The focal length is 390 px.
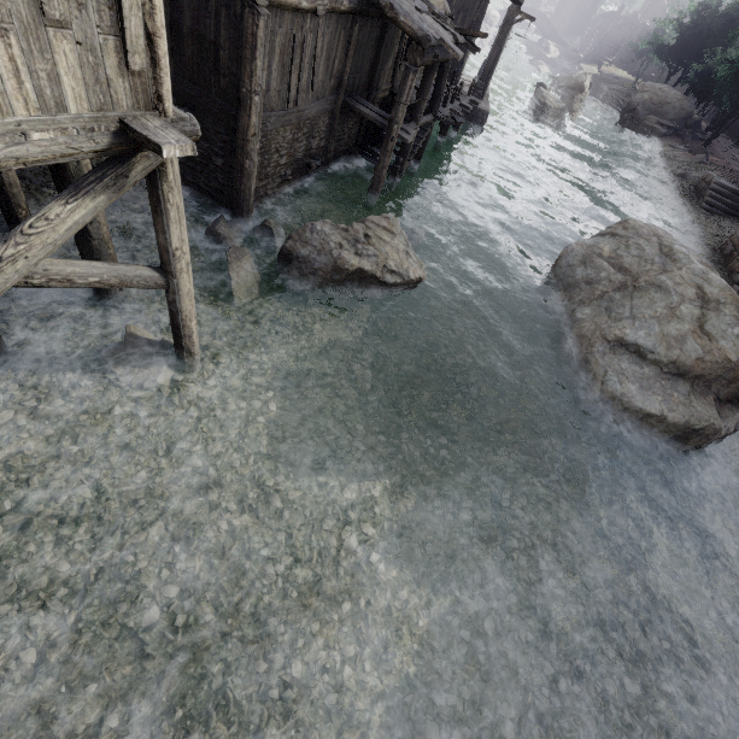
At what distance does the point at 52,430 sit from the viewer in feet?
20.5

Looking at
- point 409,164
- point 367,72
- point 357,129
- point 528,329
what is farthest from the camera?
point 409,164

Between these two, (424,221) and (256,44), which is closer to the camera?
(256,44)

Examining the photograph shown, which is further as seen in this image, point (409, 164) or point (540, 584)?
point (409, 164)

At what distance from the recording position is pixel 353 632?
5.91 meters

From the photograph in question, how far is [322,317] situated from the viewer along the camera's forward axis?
10.1 metres

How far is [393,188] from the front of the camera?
15.9m

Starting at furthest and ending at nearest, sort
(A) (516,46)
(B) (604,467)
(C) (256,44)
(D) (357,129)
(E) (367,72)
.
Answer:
1. (A) (516,46)
2. (D) (357,129)
3. (E) (367,72)
4. (B) (604,467)
5. (C) (256,44)

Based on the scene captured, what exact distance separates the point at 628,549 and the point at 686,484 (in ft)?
10.6

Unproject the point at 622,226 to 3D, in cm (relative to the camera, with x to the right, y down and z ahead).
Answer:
(933, -530, 1424)

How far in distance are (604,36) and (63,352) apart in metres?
103

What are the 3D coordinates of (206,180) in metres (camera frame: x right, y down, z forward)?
(-4.43, -5.14, 10.41)

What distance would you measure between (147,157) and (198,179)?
664 cm

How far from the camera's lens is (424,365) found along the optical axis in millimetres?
10195

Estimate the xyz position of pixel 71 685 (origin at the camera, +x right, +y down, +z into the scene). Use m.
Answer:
(-3.58, 3.80, 4.65)

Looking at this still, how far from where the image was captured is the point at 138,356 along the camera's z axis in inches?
286

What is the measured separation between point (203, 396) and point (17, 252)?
3980 millimetres

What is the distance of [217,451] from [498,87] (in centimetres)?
4735

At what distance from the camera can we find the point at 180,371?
7696 millimetres

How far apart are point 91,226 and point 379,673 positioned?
8667mm

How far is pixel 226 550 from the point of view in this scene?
607 cm

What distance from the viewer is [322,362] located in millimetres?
9142

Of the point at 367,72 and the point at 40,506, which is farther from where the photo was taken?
the point at 367,72
